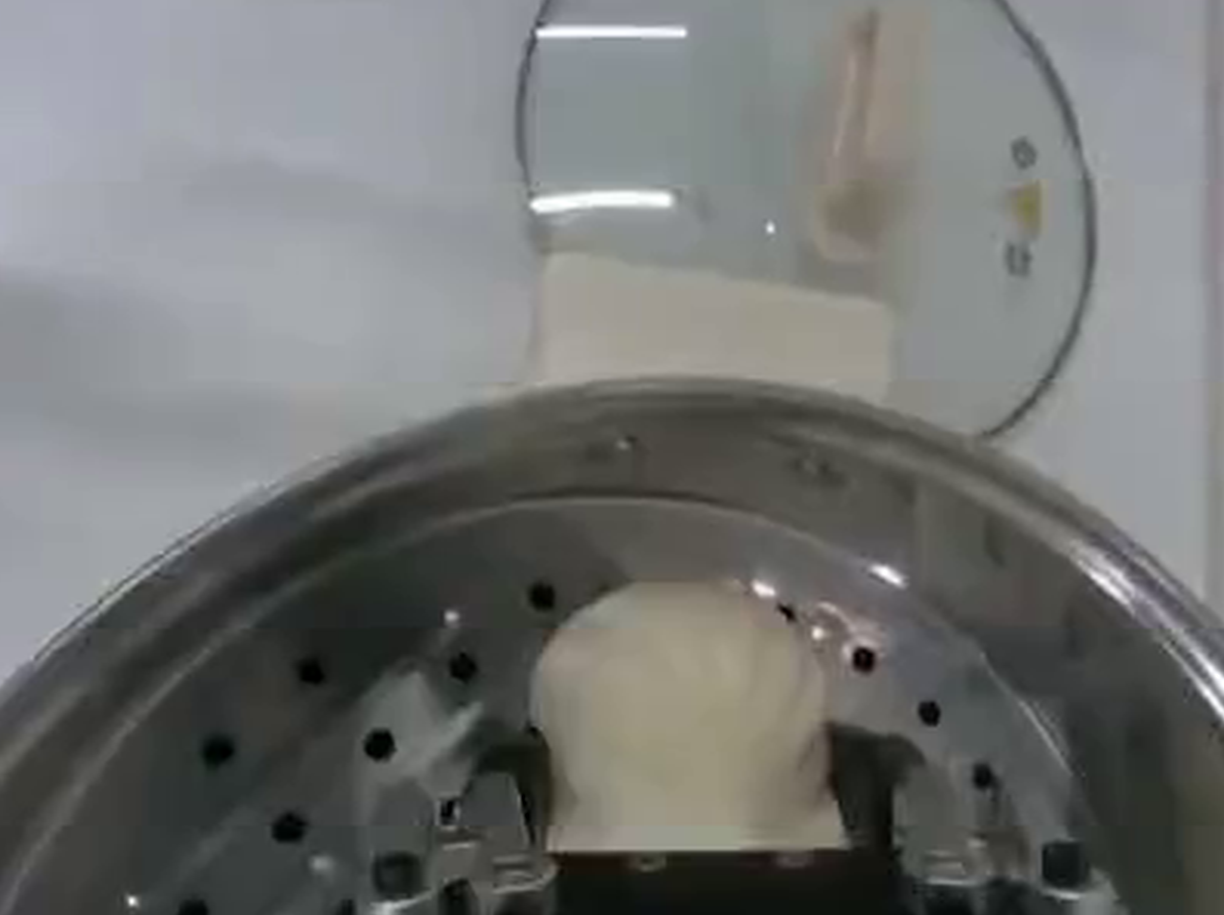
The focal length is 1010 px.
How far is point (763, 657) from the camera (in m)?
0.19
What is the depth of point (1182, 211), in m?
0.52
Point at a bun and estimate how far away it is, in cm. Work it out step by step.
Pixel: (679, 719)
Opposite edges: (535, 720), (827, 714)
Size in the image = √((827 − 535)² + (720 − 714)²) = 292 px
True size ≈ 5.6 cm
Distance = focal length × true size / size in the image = 1010 × 5.6 / 292 = 19.4 cm
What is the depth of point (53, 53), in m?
0.38
